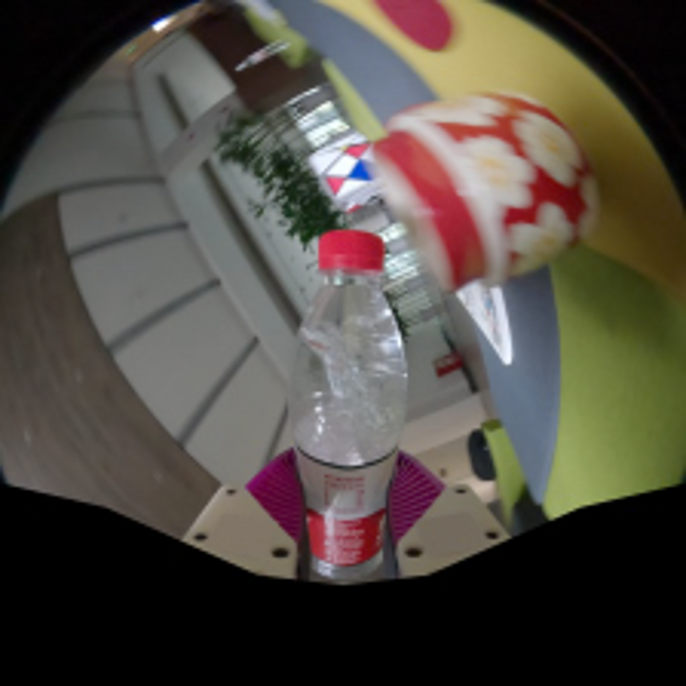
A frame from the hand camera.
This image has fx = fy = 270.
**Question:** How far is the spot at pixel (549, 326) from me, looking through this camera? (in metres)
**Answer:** 0.246m.

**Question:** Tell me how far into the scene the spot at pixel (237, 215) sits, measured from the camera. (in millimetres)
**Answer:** 5272mm.

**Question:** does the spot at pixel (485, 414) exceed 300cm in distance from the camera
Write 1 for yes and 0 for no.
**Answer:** 1

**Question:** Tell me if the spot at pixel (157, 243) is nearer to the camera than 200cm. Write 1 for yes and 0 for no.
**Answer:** 0

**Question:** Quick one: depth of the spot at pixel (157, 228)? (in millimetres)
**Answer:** 2908mm.

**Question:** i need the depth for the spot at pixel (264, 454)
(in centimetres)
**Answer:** 343.1cm.

